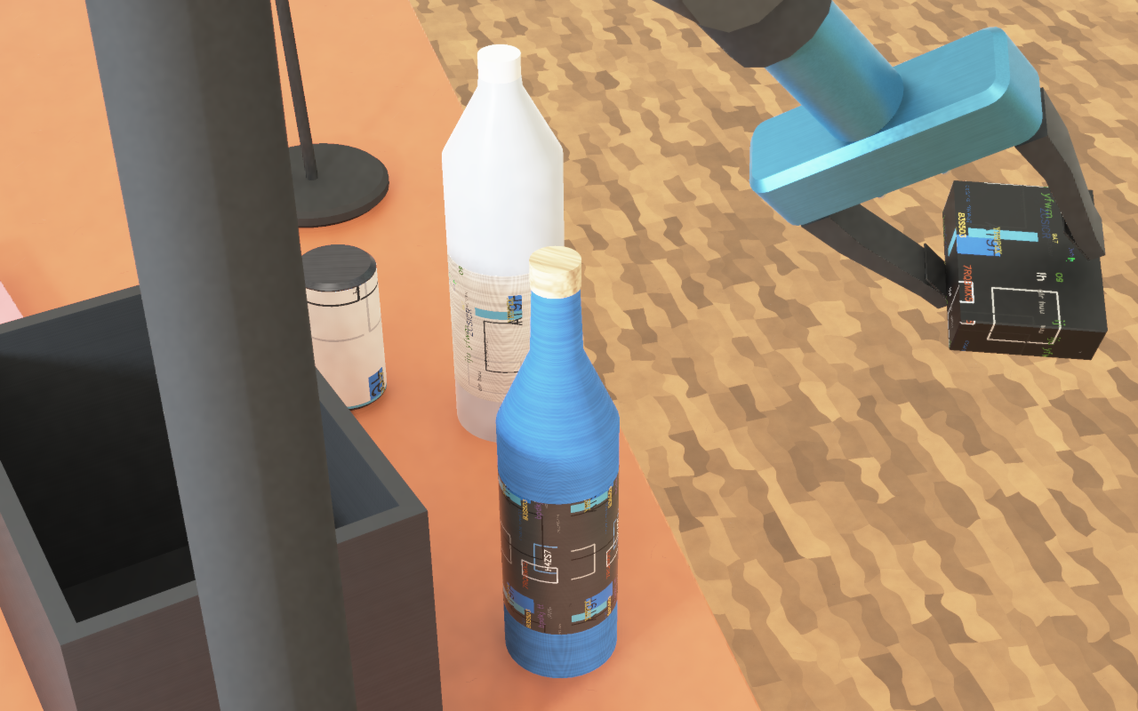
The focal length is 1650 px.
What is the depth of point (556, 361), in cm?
96.5
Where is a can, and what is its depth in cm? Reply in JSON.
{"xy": [346, 322], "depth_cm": 127.4}
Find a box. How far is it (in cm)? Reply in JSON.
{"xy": [1018, 275], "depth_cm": 84.2}
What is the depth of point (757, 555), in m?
2.582
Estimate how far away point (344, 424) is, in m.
0.951
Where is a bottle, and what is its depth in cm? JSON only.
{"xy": [558, 487], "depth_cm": 99.2}
